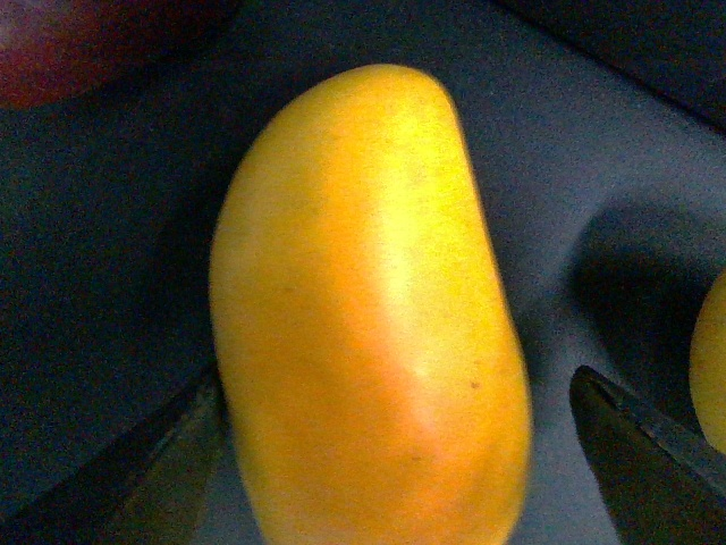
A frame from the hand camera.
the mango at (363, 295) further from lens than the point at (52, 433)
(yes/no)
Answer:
No
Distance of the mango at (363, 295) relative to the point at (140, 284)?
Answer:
About 8.1 cm
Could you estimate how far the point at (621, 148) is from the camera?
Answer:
About 11.4 cm
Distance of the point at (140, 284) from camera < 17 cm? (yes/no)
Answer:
Yes
